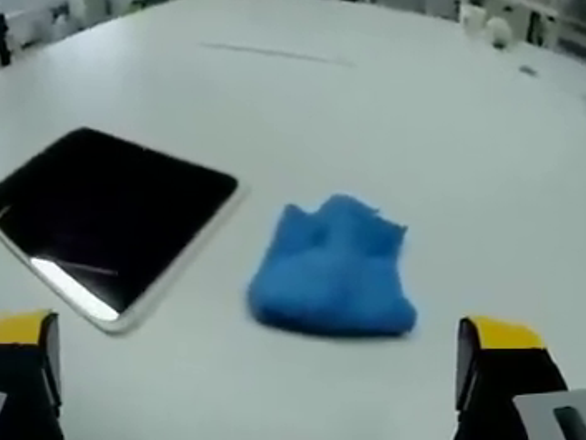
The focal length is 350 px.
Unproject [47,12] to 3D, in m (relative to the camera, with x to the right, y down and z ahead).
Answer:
(-3.392, -2.809, 3.325)

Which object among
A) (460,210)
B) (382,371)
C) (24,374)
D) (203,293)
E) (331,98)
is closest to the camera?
(24,374)

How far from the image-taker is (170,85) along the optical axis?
17.14 inches

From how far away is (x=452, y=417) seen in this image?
0.517ft

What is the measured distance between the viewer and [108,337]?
0.596 feet

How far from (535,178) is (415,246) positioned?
19.3 centimetres

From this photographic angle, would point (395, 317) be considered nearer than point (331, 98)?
Yes

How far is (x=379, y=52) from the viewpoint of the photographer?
567 millimetres

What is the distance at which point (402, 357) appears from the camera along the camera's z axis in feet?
0.611

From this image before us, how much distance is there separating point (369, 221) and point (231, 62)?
0.393 metres

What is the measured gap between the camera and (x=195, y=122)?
362 mm

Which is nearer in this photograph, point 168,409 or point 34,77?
point 168,409

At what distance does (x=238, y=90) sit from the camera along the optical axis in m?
0.425

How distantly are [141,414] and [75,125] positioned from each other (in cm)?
35.2

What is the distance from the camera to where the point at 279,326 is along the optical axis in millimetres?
200

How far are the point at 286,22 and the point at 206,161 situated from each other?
0.565 meters

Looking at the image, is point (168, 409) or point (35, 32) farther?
point (35, 32)

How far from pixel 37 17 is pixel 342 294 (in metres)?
5.385

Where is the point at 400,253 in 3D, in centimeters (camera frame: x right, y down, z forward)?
(7.7, 2.5, 24.3)

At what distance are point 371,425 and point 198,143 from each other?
0.942 ft

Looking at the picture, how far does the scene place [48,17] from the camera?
3.374 metres

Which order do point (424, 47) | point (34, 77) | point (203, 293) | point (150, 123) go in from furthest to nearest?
point (424, 47), point (34, 77), point (150, 123), point (203, 293)

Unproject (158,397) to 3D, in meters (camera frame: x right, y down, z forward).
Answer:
(-0.067, 0.099, 0.161)
